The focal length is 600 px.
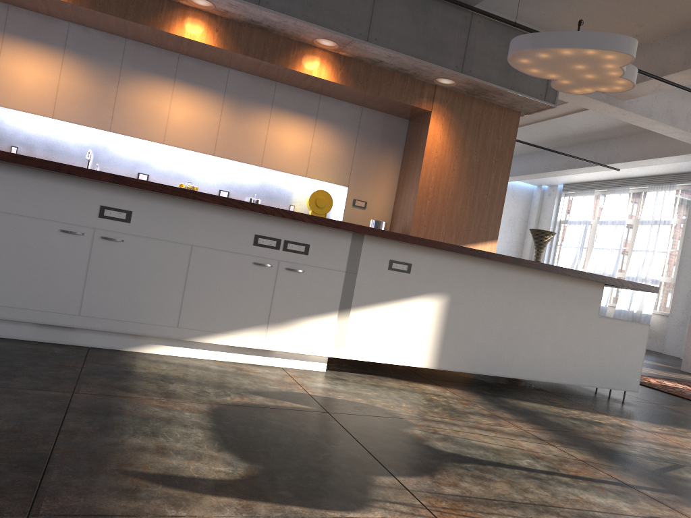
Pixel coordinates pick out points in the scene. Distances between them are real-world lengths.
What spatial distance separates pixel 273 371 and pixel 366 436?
1174 mm

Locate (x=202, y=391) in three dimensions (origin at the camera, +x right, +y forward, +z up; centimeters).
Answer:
(-79, 281, -56)

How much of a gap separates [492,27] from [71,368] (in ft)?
16.3

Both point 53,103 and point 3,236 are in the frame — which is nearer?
point 3,236

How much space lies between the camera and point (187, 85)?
587 centimetres

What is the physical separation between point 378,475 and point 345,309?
1.78 m

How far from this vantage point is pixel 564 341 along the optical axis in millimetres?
4476

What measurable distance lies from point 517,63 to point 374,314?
2692mm

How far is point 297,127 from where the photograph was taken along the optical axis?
6.30m

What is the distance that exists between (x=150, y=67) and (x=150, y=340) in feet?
11.1

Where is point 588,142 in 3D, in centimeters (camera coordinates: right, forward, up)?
(438, 1203, 261)

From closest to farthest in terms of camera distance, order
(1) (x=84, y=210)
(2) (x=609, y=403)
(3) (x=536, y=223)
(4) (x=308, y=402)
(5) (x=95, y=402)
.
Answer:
(5) (x=95, y=402)
(4) (x=308, y=402)
(1) (x=84, y=210)
(2) (x=609, y=403)
(3) (x=536, y=223)

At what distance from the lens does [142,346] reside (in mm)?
3435

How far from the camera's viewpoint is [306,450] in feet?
7.30

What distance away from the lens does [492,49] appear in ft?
19.4

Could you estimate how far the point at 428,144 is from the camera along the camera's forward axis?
20.5 feet

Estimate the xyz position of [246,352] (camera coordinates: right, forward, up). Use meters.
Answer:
(-0.76, 3.66, -0.49)

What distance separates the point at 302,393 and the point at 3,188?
1873mm

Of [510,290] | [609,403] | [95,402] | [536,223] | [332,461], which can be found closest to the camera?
[332,461]

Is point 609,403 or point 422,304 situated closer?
point 422,304

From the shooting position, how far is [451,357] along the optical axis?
4129mm

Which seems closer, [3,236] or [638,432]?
[3,236]

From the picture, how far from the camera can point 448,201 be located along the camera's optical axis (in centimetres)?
639
